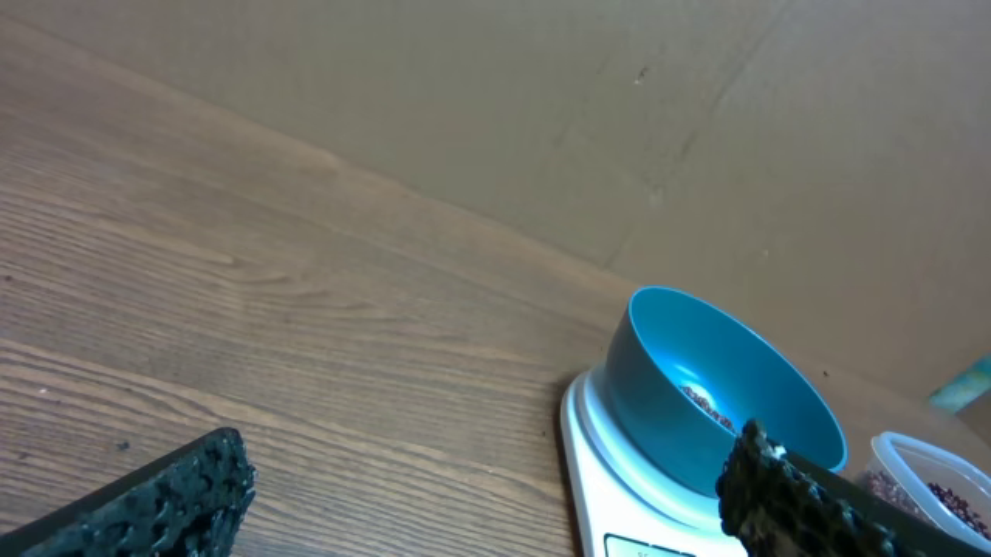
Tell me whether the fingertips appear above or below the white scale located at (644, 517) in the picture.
Above

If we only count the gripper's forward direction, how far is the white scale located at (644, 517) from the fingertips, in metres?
Around 0.144 m

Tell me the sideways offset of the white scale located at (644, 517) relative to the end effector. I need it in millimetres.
Right 92 mm

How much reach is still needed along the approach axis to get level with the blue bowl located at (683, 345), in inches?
Around 11.4 in

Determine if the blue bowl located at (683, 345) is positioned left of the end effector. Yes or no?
No

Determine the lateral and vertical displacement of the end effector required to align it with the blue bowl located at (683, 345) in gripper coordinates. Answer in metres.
Right 0.158 m and down 0.167 m

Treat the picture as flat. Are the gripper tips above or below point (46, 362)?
Below

